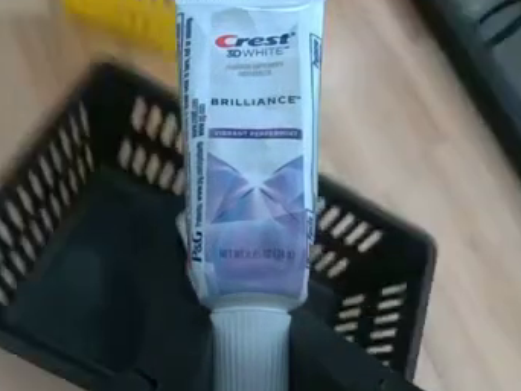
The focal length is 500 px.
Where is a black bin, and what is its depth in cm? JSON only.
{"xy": [31, 279], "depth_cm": 19.1}
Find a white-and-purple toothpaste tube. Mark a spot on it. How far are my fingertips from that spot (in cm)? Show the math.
Where the fingertips would meet: pixel (255, 325), depth ≈ 10.9 cm
White-and-purple toothpaste tube: pixel (250, 19), depth ≈ 9.6 cm
Forward = object depth - fingertip depth = 9.6 - 10.9 = -1.3 cm
Right of the fingertips ≈ -0.2 cm
Down from the fingertips ≈ -6.2 cm
Straight-line distance = √(forward² + right² + down²) = √((-1.3)² + (-0.2)² + (-6.2)²) = 6.3 cm
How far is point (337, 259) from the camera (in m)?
0.230
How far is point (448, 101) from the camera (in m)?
0.326
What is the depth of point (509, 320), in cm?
27.0
